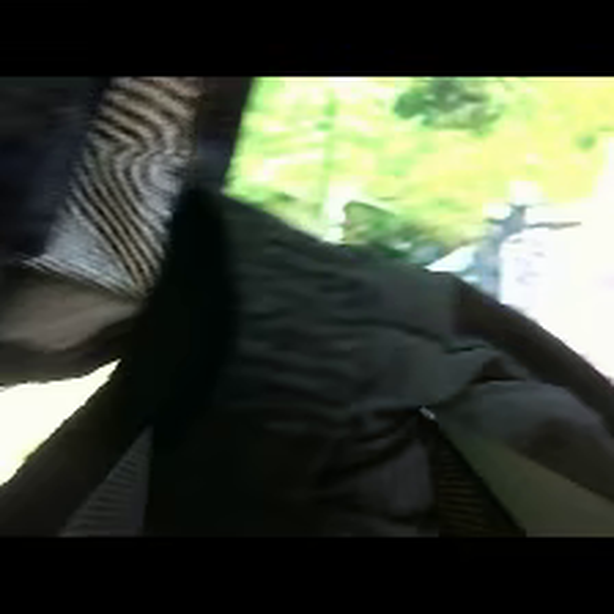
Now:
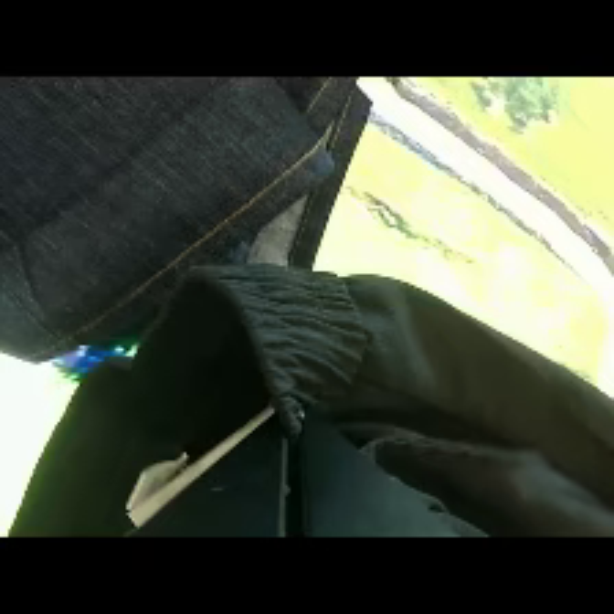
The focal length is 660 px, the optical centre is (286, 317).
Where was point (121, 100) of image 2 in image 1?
out of view
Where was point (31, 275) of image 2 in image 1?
out of view
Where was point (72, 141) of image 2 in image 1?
out of view
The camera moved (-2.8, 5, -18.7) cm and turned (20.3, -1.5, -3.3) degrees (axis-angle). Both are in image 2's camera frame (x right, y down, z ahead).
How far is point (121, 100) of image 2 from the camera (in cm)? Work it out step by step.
In image 1: out of view, so can't triangulate
Estimated depth ~ 30.6 cm
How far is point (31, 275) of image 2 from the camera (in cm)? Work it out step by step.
In image 1: out of view, so can't triangulate
Estimated depth ~ 29.6 cm
